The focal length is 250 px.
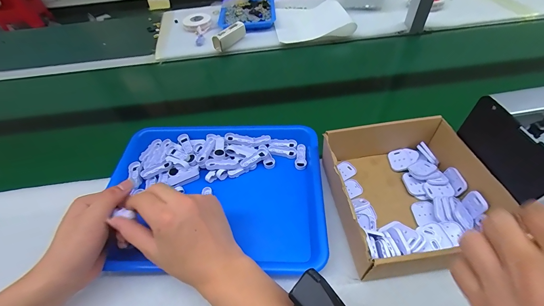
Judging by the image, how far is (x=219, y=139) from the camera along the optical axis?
44.9cm

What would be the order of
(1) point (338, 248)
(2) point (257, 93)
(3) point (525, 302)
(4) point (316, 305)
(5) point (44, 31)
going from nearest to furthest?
(3) point (525, 302) < (4) point (316, 305) < (1) point (338, 248) < (2) point (257, 93) < (5) point (44, 31)

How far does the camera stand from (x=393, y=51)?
2.480ft

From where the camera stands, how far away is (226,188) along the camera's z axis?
1.378 ft

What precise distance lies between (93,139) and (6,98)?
437 millimetres

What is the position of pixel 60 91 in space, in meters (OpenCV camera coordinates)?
(-0.649, -0.189, 0.777)

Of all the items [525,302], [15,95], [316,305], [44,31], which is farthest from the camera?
[44,31]

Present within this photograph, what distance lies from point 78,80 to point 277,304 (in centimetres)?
85.3

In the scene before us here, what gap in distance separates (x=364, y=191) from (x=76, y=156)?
685mm

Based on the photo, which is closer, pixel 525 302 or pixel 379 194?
pixel 525 302

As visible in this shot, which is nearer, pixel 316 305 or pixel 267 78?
pixel 316 305

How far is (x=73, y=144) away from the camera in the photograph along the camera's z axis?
613 millimetres

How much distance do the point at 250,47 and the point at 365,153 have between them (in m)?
0.47

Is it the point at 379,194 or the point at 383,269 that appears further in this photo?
the point at 379,194

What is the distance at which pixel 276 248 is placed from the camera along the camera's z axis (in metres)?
0.34

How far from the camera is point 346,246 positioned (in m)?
0.34

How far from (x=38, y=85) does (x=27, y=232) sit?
21.62 inches

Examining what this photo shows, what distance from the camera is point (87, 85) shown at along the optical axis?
30.71 inches

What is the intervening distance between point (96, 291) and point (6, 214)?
0.24 metres

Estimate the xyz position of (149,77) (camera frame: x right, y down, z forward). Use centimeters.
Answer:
(-37.3, -22.9, 77.5)

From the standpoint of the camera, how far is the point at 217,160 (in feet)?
1.39

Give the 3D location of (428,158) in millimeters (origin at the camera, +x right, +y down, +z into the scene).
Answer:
(248, 9, 403)

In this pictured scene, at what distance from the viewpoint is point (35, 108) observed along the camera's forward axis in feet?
2.71
